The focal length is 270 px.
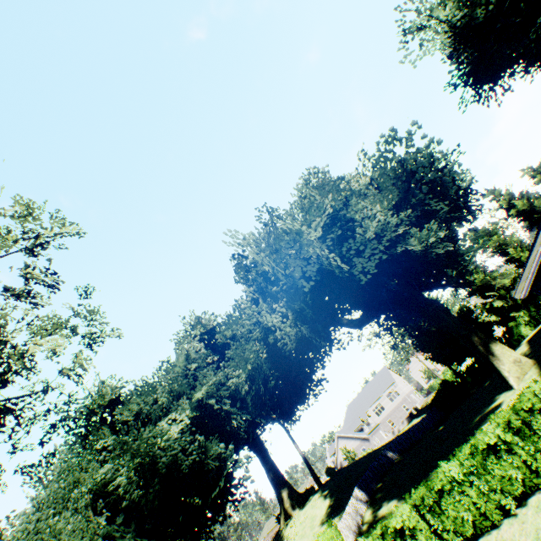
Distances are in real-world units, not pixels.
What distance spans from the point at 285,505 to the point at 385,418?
3930cm

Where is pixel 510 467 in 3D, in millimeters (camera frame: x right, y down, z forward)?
(7557, 6176, 8500)

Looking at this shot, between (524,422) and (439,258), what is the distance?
1089 centimetres

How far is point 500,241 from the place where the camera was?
34.2m

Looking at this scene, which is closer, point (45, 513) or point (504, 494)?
point (504, 494)

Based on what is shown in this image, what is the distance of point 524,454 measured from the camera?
8375 mm

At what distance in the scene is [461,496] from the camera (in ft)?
29.6

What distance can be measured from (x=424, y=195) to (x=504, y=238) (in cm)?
2051

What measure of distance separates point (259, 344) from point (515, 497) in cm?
2549

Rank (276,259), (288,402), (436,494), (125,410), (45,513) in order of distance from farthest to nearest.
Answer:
(288,402) > (125,410) > (45,513) > (276,259) > (436,494)

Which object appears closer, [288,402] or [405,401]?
[288,402]

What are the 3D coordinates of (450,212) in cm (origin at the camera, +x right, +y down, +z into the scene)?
(1483, -476, 2223)

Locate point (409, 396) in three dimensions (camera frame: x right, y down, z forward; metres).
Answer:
(31.86, 28.95, 61.97)

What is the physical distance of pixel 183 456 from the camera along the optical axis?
74.0 feet

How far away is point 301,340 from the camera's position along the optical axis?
23703 mm

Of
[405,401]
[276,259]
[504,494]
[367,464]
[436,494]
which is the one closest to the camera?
[504,494]

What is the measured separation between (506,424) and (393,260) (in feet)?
33.9

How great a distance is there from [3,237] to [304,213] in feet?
56.0

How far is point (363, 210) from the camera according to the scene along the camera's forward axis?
61.4ft

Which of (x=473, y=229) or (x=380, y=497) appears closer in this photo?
(x=380, y=497)

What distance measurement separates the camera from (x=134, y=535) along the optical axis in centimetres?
2181

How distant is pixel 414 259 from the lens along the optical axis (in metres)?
17.8

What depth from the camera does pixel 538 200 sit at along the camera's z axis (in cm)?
3262
